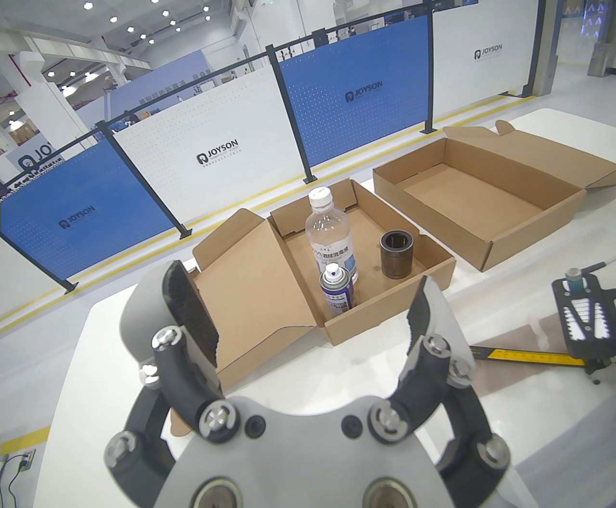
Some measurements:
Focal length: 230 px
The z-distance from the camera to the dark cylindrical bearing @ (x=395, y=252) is 35.1 centimeters.
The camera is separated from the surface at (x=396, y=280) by 39.4 centimeters.
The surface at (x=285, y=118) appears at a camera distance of 210.4 centimeters.
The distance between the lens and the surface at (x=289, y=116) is 209.3 centimeters.
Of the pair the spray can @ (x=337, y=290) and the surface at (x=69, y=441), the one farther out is the surface at (x=69, y=441).
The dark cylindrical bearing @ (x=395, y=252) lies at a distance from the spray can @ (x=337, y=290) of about 11.9 centimeters.
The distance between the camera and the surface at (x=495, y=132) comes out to 60.4 centimeters.
